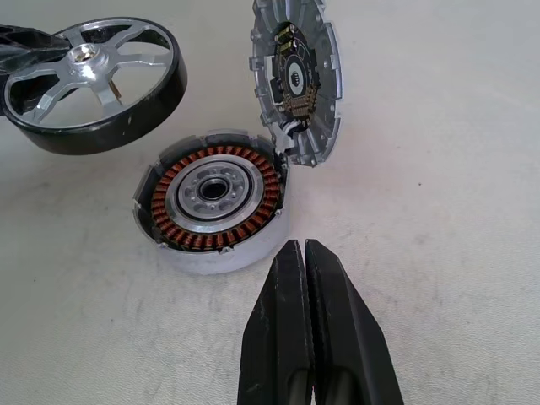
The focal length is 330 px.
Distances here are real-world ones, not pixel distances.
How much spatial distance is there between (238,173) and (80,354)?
0.13 m

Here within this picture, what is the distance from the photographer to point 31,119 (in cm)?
14.0

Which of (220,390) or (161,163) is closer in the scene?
(220,390)

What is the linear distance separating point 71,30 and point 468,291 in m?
0.24

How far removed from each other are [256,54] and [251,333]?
0.16 meters

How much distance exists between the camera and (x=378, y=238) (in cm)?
18.8

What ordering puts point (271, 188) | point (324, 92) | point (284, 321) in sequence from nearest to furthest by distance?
point (284, 321) < point (324, 92) < point (271, 188)

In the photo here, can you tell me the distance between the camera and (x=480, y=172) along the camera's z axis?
0.682 ft

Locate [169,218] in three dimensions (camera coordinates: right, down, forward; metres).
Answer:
(-0.053, 0.010, 0.181)

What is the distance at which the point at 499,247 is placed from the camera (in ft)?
0.58

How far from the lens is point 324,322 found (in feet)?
0.22

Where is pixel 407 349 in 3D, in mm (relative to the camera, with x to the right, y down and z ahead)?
(66, 69, 153)

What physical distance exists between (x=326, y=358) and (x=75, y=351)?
15.8cm

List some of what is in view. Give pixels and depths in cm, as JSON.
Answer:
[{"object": "spoked rotor", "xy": [91, 73], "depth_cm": 15.0}, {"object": "lid", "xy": [297, 80], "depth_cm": 16.0}, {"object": "open motor housing", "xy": [215, 205], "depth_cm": 18.0}]

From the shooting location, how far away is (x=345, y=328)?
6.6 centimetres

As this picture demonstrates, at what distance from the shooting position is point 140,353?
6.49 inches

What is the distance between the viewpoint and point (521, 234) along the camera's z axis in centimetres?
18.1

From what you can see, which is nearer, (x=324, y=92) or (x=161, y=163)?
(x=324, y=92)
